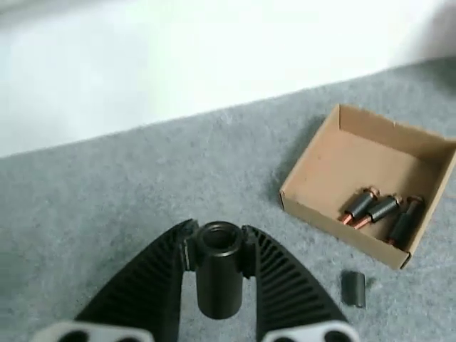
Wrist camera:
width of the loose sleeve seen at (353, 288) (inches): 1.0
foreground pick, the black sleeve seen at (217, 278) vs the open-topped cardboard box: black sleeve
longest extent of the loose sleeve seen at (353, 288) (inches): 1.4
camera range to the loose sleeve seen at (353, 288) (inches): 13.4
